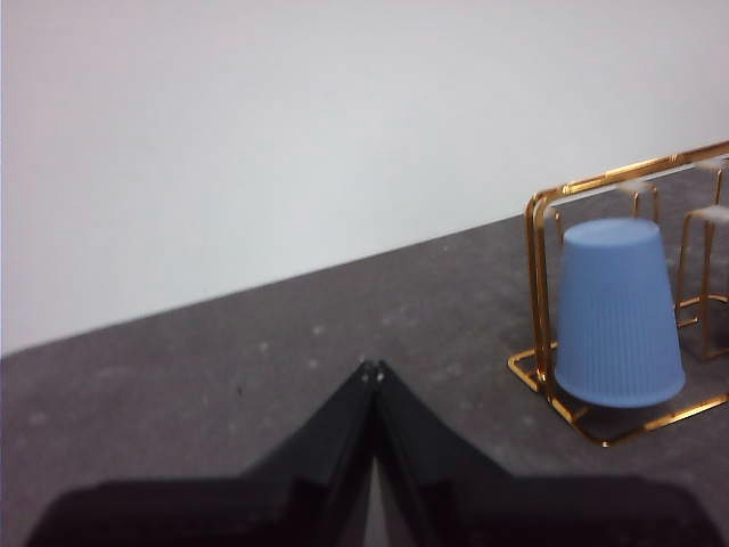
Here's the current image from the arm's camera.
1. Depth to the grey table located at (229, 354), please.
0.593 m.
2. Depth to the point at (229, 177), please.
0.715 m.
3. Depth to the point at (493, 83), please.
0.756 m.
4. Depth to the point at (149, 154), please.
0.681 m.
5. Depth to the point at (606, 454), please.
0.361 m.
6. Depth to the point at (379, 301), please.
0.645 m.
